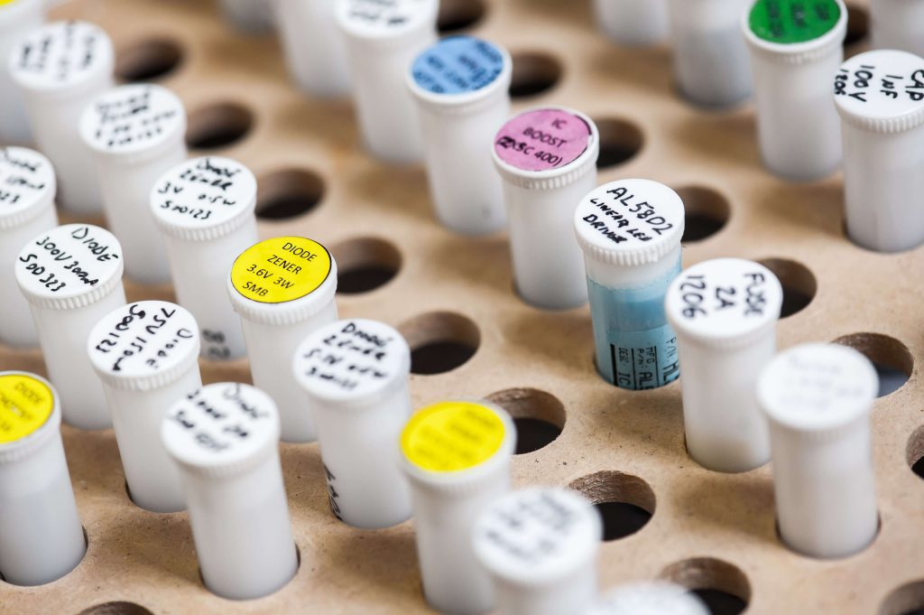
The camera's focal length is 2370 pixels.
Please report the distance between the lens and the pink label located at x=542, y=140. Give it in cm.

The depth is 48.4 cm.

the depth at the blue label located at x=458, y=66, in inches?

I'd estimate 20.1 in.

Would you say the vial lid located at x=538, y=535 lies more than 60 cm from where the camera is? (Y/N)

N.

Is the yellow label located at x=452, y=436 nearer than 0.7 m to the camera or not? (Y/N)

Y.

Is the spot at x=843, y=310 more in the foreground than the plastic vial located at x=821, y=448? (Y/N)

N.

